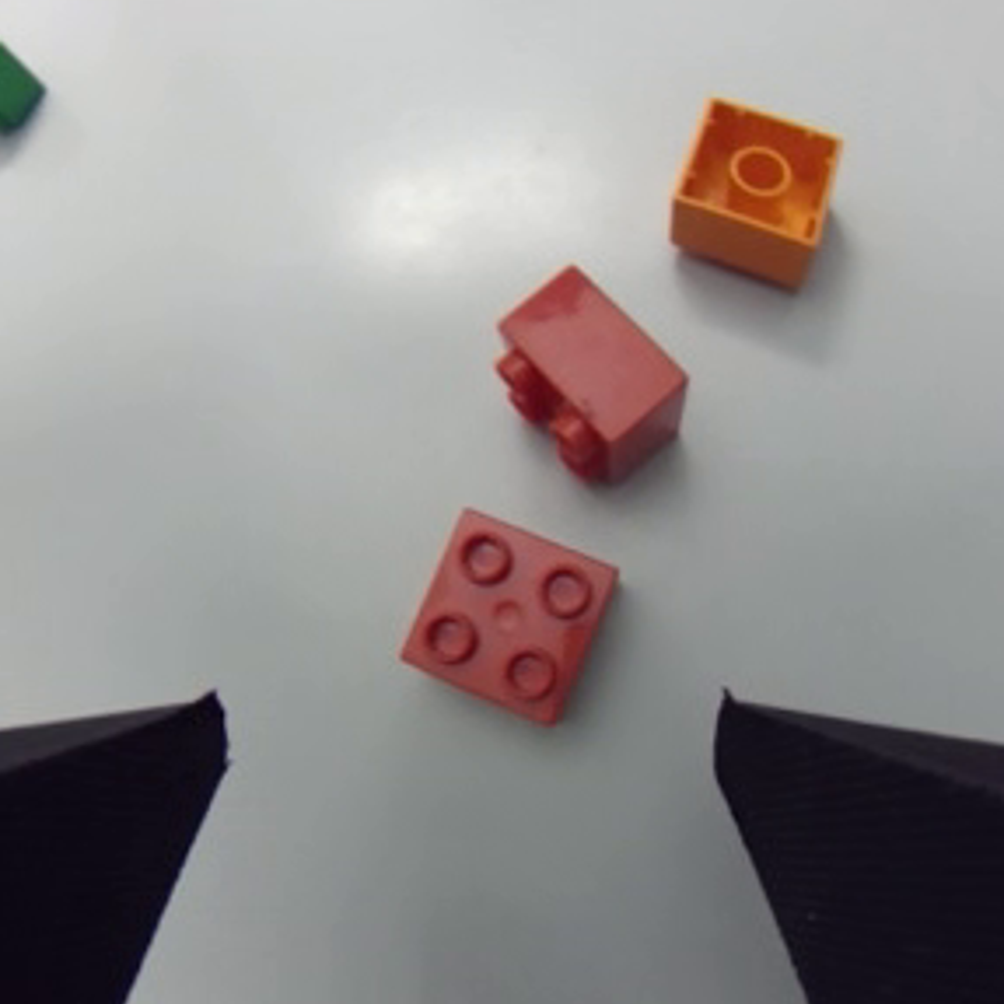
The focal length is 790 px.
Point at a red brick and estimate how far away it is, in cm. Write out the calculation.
Location: (508, 610)
Edge pixels: (427, 585), (589, 651)
Size in pixels = sqrt((589 - 427)^2 + (651 - 585)^2) = 175 px
Actual size ≈ 3.2 cm
Depth = focal length * actual size / size in pixels = 790 * 3.2 / 175 = 14.4 cm
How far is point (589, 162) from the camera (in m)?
0.180
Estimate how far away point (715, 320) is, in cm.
16.6
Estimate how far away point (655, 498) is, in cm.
16.1
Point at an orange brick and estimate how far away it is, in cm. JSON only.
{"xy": [757, 187], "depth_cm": 15.8}
